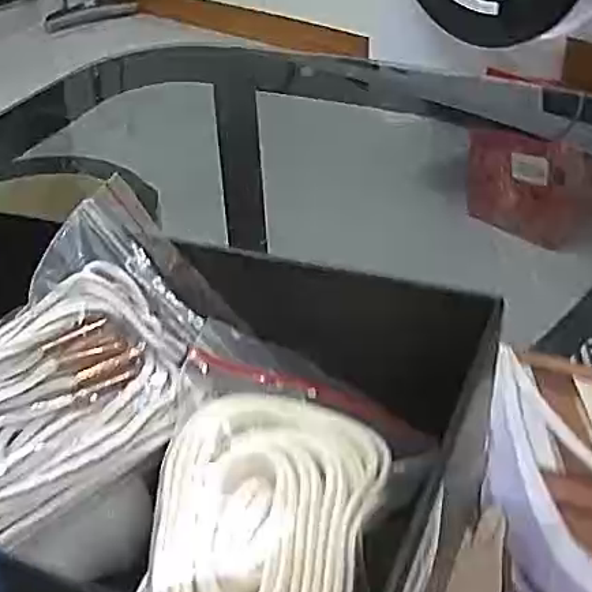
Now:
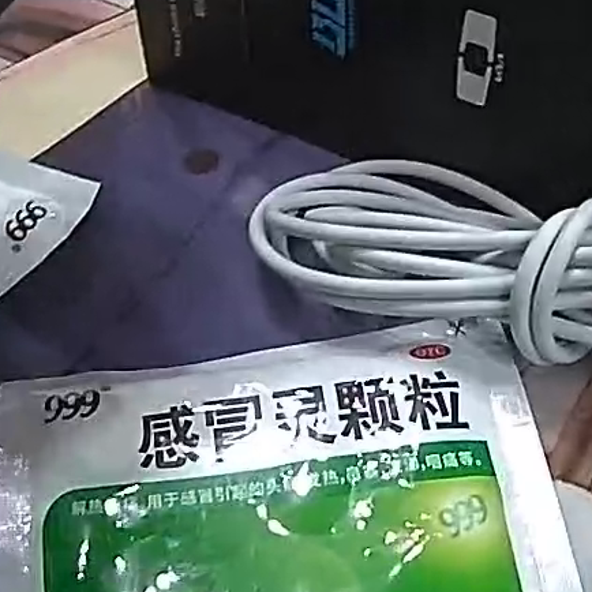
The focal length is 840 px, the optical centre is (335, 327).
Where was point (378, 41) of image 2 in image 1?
out of view
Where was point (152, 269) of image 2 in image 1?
out of view
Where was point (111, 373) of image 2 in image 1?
out of view
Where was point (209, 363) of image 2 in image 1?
out of view
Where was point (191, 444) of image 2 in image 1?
out of view
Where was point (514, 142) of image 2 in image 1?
out of view
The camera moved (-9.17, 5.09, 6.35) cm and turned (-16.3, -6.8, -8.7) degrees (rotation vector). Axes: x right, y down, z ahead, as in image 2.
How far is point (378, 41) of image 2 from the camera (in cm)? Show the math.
Match in image 1: out of view, so can't triangulate
Depth by eye ≈ 14.4 cm
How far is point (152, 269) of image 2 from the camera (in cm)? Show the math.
Match in image 1: out of view, so can't triangulate
Depth by eye ≈ 15.3 cm
